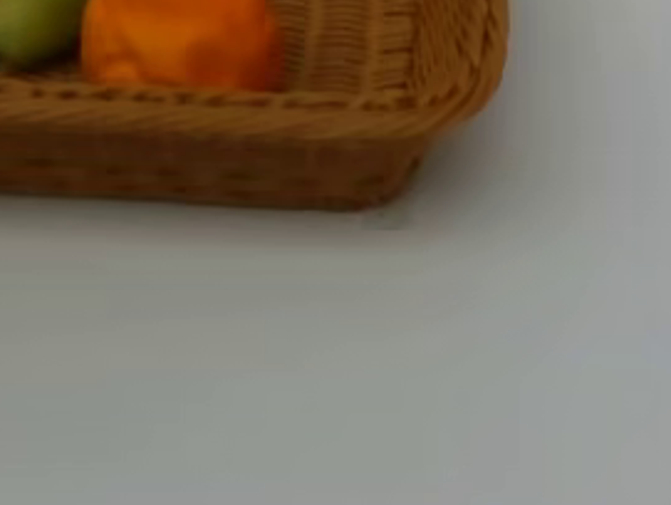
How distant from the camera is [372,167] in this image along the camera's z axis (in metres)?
0.535

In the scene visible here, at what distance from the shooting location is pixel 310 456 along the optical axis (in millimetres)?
478

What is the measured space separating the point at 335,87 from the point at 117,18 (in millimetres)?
101

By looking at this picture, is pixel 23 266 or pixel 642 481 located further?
pixel 23 266

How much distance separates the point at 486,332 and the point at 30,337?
159 millimetres

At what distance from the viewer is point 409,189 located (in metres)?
0.577

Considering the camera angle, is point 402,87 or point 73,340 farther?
point 402,87

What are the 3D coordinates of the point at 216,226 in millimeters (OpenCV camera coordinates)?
(-45, -10, 560)

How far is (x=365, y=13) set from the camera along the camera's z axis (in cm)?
63.7

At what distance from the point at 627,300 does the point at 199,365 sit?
0.502 ft

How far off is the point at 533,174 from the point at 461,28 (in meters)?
0.068

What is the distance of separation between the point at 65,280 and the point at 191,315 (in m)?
0.050

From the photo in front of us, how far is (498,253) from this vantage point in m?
0.550

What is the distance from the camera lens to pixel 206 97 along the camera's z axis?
1.664ft

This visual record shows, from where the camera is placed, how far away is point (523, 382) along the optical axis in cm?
50.3

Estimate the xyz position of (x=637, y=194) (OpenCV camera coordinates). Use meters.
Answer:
(0.114, -0.022, 0.575)

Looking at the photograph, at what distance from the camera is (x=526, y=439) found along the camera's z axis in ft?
1.590

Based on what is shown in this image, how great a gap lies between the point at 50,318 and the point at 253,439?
0.092 metres

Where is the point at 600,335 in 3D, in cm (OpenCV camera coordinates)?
(9.1, 2.9, 52.0)

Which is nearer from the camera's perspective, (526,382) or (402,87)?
(526,382)

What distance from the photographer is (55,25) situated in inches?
23.08
